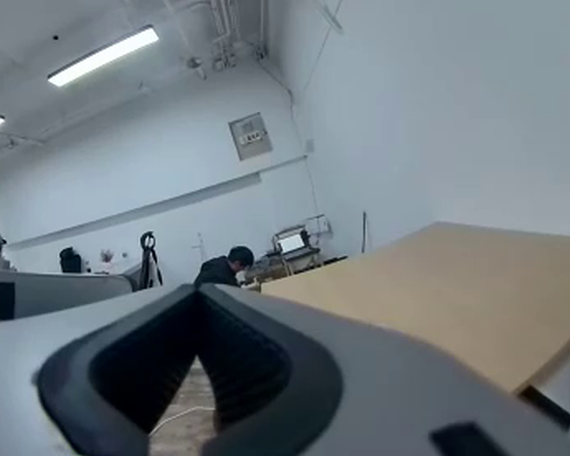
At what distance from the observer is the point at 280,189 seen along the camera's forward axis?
3.347m

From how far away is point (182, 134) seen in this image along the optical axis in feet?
9.971

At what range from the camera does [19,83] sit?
1.535 meters

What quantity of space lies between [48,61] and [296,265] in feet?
13.310

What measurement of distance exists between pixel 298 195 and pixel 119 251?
9.048 feet

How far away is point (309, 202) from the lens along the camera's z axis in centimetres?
341.0

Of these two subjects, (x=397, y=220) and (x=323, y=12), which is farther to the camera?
(x=397, y=220)

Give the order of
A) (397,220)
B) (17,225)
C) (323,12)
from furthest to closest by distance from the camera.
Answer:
(17,225), (397,220), (323,12)

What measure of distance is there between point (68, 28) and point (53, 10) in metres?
0.287

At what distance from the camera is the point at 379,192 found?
78.29 inches

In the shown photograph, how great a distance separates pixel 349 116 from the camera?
1.919m

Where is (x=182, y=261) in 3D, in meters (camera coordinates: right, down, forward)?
(-1.417, 0.532, 3.412)

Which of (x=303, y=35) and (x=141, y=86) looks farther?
(x=141, y=86)

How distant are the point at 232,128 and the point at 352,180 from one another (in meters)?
1.753

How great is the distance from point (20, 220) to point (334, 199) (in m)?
5.186

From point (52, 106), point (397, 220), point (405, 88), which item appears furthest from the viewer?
point (52, 106)

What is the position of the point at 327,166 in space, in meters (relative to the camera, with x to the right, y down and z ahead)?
(0.504, -0.682, 2.879)

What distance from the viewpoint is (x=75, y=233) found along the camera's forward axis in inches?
123.10

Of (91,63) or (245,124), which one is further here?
(245,124)

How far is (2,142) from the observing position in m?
2.221

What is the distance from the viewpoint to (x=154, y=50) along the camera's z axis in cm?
222.9

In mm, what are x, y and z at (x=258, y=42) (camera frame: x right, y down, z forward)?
(-197, -2375, 2694)

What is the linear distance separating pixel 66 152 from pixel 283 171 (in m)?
3.431
